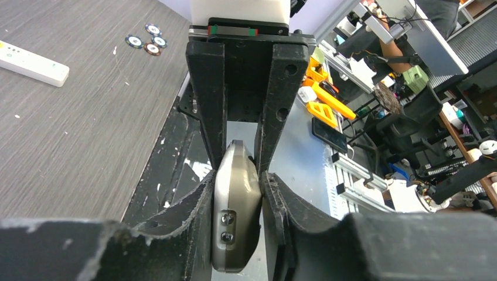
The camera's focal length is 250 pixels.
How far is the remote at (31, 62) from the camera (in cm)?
42.4
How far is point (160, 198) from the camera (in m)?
0.423
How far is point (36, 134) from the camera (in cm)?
36.6
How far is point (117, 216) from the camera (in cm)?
37.2
